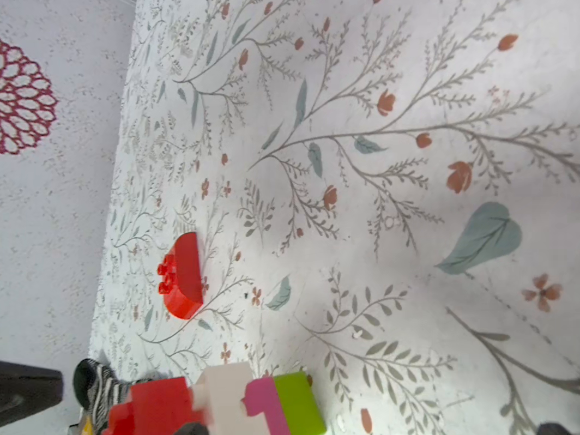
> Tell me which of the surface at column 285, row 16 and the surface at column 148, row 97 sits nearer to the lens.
The surface at column 285, row 16, I think.
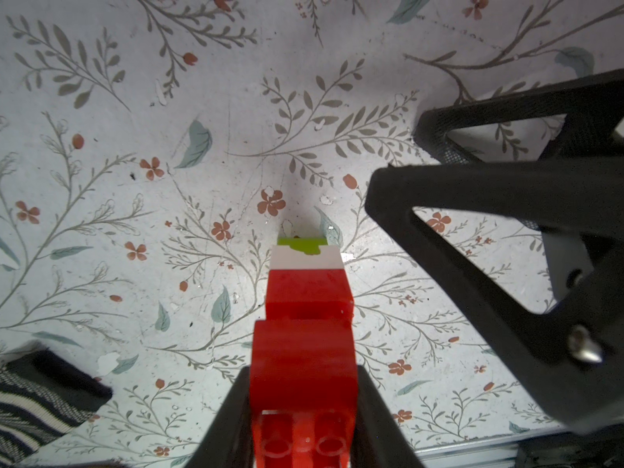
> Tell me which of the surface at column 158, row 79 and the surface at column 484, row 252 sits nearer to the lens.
The surface at column 158, row 79, I think.
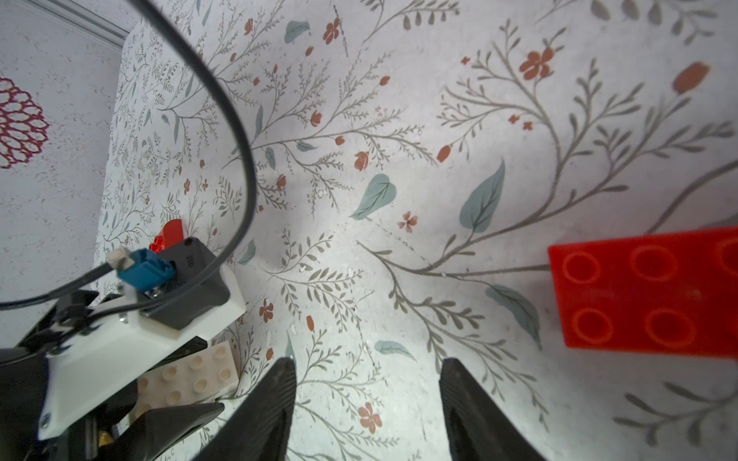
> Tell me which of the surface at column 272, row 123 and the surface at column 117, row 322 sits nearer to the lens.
The surface at column 117, row 322, I think.
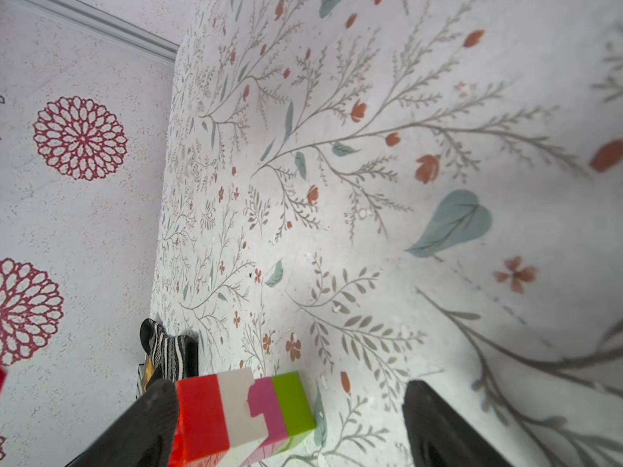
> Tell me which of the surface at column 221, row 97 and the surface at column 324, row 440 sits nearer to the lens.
The surface at column 324, row 440, I think.
